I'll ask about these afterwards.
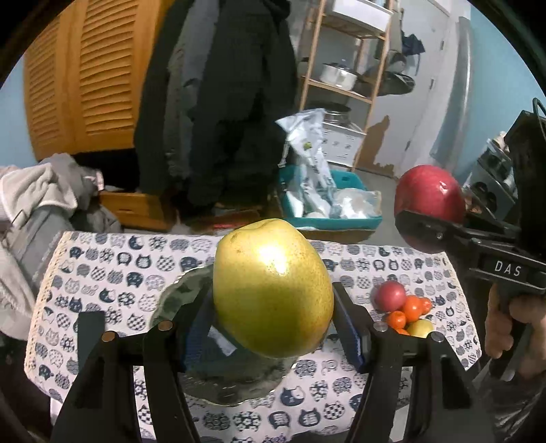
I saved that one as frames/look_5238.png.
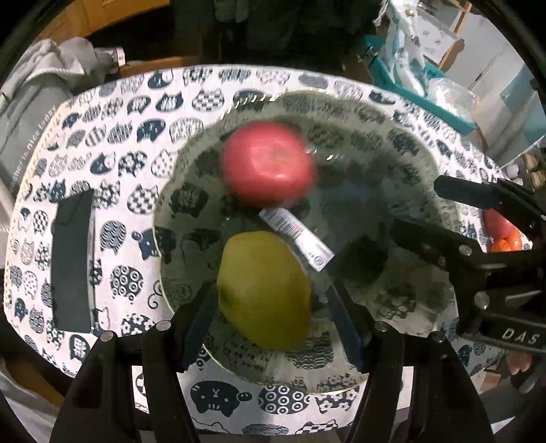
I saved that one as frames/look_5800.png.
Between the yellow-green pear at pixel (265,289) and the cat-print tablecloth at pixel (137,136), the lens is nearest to the yellow-green pear.
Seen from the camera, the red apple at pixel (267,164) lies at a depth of 12.8 cm.
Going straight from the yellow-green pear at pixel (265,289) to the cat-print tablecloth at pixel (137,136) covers 23.2 cm.
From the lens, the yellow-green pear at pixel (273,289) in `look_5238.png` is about 8.0 cm away.
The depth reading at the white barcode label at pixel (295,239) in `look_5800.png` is 17.7 cm.
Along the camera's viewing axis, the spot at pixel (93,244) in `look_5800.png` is 16.1 cm out.
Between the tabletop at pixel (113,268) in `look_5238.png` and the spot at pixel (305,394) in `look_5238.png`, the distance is 43.8 cm.
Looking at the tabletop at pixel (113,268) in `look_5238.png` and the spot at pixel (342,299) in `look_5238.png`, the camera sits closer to the spot at pixel (342,299) in `look_5238.png`.
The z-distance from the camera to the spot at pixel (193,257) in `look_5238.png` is 40.5 cm.
